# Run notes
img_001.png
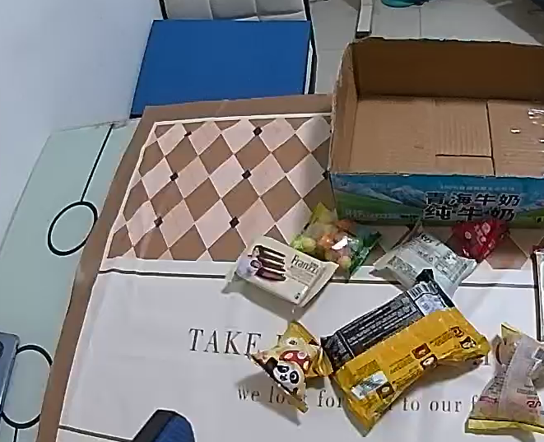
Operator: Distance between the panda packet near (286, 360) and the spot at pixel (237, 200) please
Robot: Just about 9.6 inches.
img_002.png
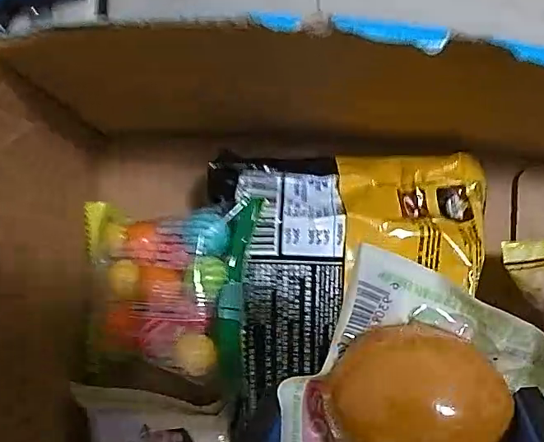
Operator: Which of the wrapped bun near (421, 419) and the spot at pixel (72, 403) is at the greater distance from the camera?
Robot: the spot at pixel (72, 403)
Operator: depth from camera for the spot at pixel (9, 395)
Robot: It's about 6.1 inches away.
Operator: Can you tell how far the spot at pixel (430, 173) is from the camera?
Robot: The camera is 7.9 inches from the spot at pixel (430, 173).
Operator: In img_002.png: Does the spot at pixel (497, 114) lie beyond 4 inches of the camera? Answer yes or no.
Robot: yes
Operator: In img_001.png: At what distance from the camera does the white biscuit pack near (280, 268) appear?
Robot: Its depth is about 23.4 inches.
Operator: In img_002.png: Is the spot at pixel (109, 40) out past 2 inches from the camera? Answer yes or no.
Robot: yes
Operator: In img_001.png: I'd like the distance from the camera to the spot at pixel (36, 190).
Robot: Roughly 31.4 inches from the viewpoint.
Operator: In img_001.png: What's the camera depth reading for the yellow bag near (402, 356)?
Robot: I'd say 19.6 inches.
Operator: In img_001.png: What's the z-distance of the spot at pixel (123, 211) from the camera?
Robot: Estimated at 28.2 inches.
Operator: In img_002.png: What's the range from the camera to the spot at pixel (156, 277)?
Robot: 7.2 inches from the camera.
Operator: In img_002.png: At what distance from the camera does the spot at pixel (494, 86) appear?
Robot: Estimated at 5.6 inches.
